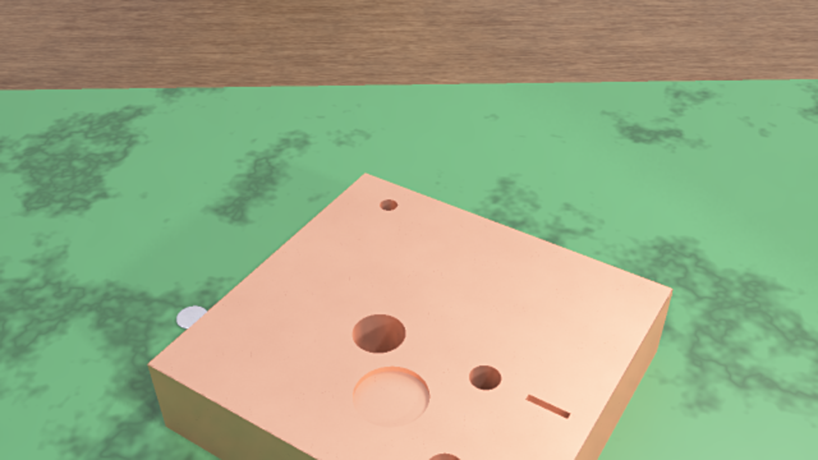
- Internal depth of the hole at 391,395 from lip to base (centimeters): 0.3
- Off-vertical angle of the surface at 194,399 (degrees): 1
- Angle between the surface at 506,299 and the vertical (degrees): 90
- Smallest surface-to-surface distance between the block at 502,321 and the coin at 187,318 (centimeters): 3.5
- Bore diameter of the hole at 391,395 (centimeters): 3.8
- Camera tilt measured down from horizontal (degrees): 40
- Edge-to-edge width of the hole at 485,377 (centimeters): 1.6
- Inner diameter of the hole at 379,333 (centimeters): 2.8
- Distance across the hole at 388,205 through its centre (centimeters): 1.1
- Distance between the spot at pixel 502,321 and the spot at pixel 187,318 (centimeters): 20.0
